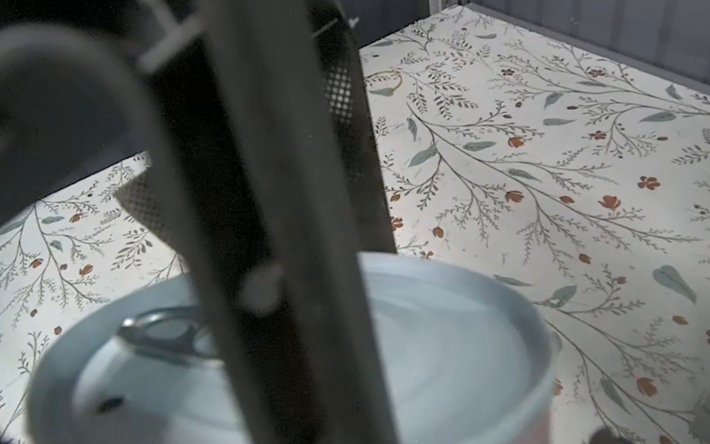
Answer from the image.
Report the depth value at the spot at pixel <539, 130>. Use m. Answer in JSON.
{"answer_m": 0.516}
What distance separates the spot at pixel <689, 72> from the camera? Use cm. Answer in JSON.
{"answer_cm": 56.9}
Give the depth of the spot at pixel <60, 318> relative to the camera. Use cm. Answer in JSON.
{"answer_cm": 44.2}
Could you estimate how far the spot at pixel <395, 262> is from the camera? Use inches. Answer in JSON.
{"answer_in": 4.5}
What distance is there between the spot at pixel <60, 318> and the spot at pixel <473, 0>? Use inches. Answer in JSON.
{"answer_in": 26.3}
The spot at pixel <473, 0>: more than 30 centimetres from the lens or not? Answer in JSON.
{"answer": true}
